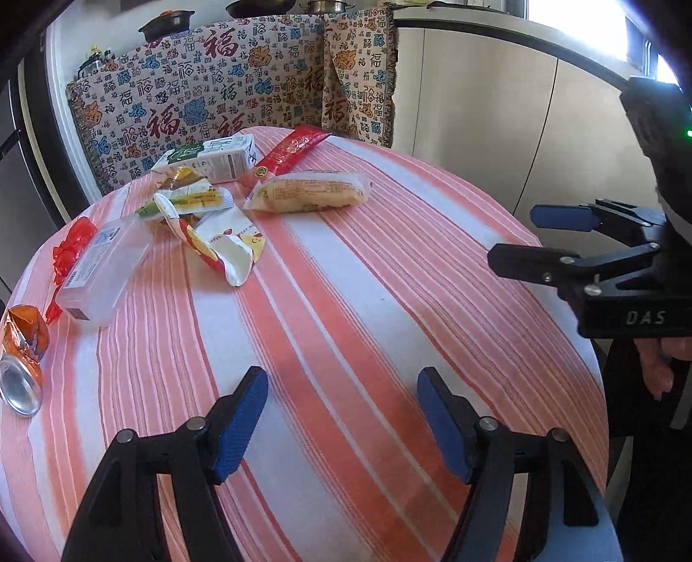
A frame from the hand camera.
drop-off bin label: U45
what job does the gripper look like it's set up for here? It looks like clearing empty packaging and other litter off a table.
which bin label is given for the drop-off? U45
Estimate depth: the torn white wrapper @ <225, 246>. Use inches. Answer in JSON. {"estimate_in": 6.1}
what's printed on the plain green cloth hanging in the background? It isn't plain green; it's a light cloth covered in red, blue and orange patterns with Chinese characters.
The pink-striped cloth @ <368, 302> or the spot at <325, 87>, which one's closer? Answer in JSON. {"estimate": "pink-striped cloth @ <368, 302>"}
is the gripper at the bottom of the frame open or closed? open, nothing between the fingers
